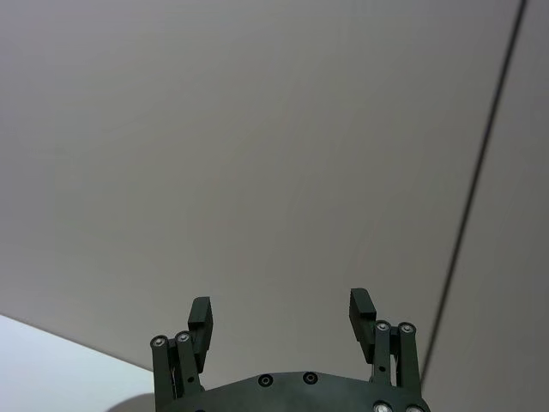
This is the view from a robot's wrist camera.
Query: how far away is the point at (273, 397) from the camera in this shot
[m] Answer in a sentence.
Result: From the lens, the point at (273, 397) is about 0.096 m away.
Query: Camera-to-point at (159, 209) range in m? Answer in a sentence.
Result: The distance from the camera to the point at (159, 209) is 0.374 m.
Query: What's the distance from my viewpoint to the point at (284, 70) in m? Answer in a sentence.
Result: By my estimate, the point at (284, 70) is 0.294 m from the camera.
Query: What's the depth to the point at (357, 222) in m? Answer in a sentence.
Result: The z-distance from the camera to the point at (357, 222) is 0.303 m.
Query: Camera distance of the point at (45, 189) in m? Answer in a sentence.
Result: The distance from the camera to the point at (45, 189) is 0.424 m.
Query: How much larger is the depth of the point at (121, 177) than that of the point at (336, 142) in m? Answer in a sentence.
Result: In this image, the point at (121, 177) is behind the point at (336, 142) by roughly 0.089 m.
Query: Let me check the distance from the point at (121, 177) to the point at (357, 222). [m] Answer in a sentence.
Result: The distance separating the point at (121, 177) and the point at (357, 222) is roughly 0.264 m.
